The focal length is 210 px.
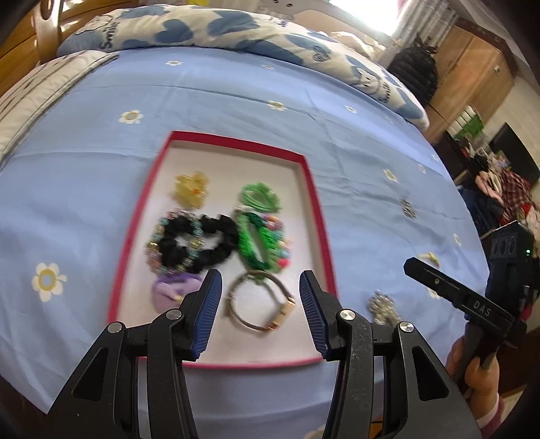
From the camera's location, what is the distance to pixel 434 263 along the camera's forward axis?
0.315 m

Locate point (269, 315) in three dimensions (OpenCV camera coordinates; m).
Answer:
(0.009, 0.093, 0.195)

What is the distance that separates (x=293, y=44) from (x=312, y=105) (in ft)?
1.294

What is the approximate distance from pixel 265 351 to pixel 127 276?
14.9 cm

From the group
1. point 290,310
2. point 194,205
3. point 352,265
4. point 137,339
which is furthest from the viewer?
point 352,265

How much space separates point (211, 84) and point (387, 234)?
501 millimetres

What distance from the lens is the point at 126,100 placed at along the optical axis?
12.14 inches

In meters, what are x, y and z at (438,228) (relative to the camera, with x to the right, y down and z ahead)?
(0.480, 0.016, 0.408)

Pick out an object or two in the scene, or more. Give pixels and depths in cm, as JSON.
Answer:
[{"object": "tray", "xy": [322, 229], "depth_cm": 24.5}, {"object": "bed", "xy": [354, 188], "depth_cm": 35.7}]

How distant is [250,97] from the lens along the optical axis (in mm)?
420

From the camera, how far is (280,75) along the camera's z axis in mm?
567

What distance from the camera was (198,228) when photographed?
203 millimetres

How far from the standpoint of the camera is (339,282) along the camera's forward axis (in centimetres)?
24.0

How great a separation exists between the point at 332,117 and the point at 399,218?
0.320 m

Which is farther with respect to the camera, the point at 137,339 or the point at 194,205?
the point at 194,205

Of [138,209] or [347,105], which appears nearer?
[138,209]

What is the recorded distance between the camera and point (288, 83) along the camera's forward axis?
0.537m

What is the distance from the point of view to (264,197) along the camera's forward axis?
26.8 centimetres
